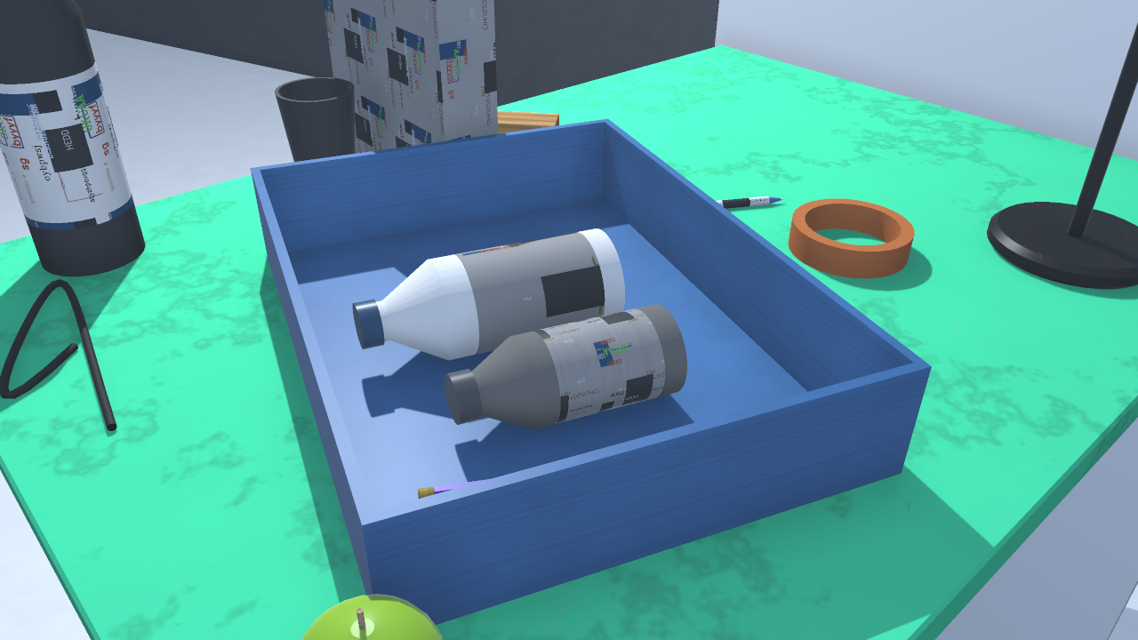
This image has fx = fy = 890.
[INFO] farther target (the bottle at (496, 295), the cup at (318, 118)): the cup
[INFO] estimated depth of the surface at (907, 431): 490 mm
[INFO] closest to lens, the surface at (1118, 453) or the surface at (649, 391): the surface at (649, 391)
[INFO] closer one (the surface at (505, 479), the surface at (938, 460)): the surface at (505, 479)
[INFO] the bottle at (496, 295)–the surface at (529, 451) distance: 104 mm
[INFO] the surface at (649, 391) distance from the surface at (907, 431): 145 mm
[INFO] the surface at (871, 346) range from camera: 500 mm
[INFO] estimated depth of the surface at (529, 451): 516 mm
